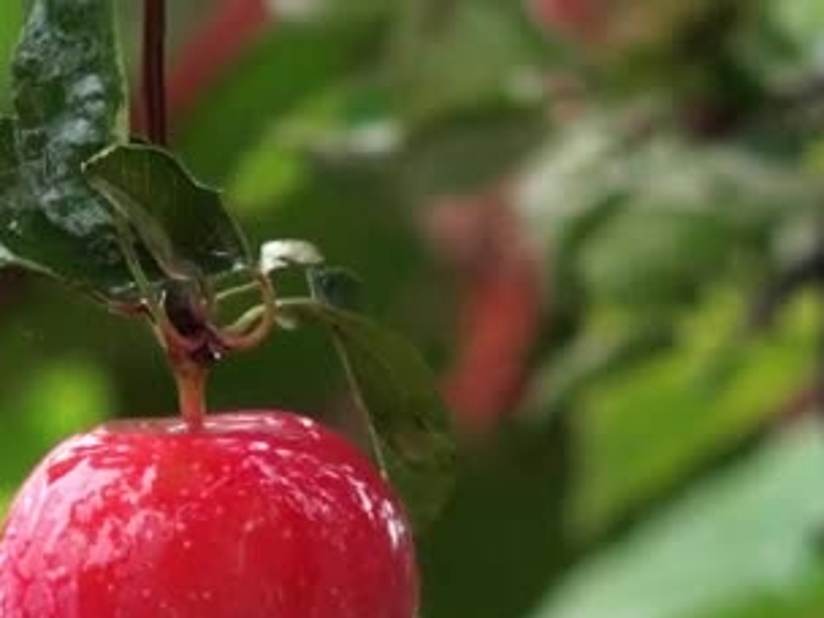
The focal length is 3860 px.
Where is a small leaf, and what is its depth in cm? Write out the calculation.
Pixel: (397, 407)
Edge pixels: (342, 310), (443, 505)
Size in the image = √((443 − 342)² + (505 − 310)²) = 220 px
Physical size ≈ 3.5 cm
Depth = focal length × physical size ÷ size in the image = 3860 × 3.5 ÷ 220 = 61.4 cm
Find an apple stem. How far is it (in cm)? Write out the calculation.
Pixel: (188, 345)
Edge pixels: (177, 280), (199, 426)
Size in the image = √((199 − 177)² + (426 − 280)²) = 148 px
Physical size ≈ 2.3 cm
Depth = focal length × physical size ÷ size in the image = 3860 × 2.3 ÷ 148 = 60.0 cm
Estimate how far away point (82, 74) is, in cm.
57.0
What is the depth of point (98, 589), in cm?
59.3
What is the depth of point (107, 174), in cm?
55.9
